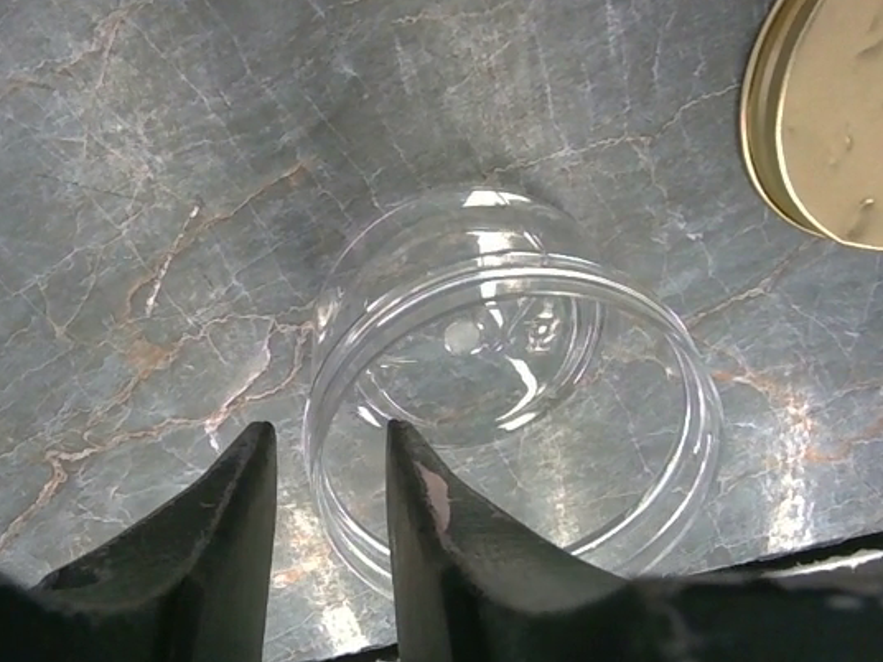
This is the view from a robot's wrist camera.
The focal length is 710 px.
> Compute the depth of the gold lid at (882, 124) in camera coordinates.
It's about 161 millimeters away.
> lateral offset of the gold lid at (882, 124) from the gripper fingers?
Approximately 127 millimeters to the right.
